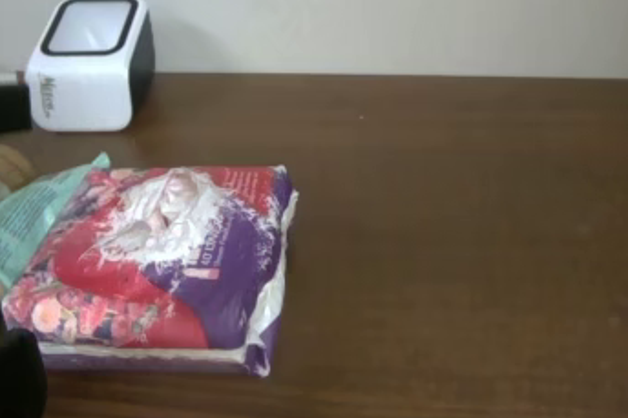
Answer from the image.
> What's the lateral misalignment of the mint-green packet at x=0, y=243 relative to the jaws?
left: 17.7 cm
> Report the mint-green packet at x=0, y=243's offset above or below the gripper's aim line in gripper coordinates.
down: 10.3 cm
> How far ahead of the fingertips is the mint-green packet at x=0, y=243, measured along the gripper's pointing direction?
18.8 cm
